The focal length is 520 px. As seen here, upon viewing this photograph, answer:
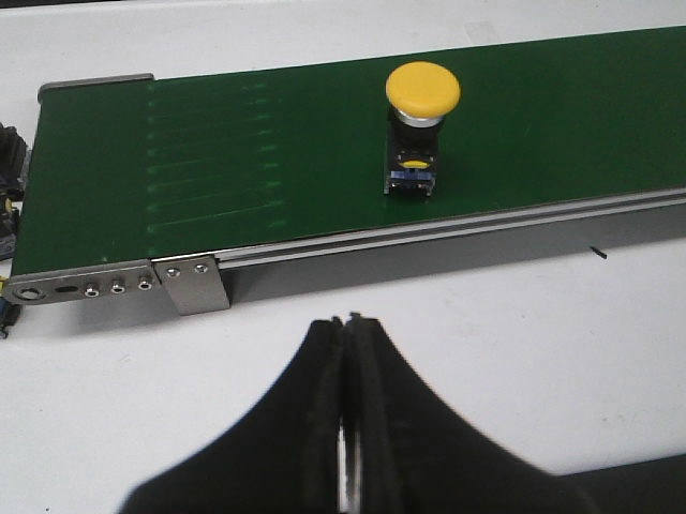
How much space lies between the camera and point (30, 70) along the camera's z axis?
1.564 feet

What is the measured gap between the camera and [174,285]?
0.318m

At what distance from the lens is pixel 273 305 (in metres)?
0.362

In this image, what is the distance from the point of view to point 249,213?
317mm

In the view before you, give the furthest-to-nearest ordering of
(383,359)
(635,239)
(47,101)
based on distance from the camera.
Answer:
(635,239) → (47,101) → (383,359)

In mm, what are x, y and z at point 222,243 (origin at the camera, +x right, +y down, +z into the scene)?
(-70, 6, 304)

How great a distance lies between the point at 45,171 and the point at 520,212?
295mm

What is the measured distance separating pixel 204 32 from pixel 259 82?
179 mm

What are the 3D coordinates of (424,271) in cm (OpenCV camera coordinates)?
(5.9, 2.8, 38.0)

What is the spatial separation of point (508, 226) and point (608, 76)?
0.154 meters

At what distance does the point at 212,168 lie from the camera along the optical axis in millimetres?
335

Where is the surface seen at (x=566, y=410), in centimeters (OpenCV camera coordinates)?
(13.8, 11.0, 32.9)

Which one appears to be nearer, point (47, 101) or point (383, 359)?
point (383, 359)

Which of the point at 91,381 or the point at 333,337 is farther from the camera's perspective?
the point at 91,381

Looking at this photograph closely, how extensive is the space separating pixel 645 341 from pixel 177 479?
372mm

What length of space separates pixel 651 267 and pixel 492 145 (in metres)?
0.155

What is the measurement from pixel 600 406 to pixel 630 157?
0.528ft

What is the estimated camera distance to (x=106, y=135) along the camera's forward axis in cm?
34.7

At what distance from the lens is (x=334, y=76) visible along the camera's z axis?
0.384 meters

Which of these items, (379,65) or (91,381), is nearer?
(91,381)

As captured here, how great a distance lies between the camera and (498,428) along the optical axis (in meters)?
0.323

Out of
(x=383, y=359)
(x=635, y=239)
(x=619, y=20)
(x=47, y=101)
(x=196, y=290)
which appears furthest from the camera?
(x=619, y=20)

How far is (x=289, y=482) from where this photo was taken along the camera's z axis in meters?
0.061
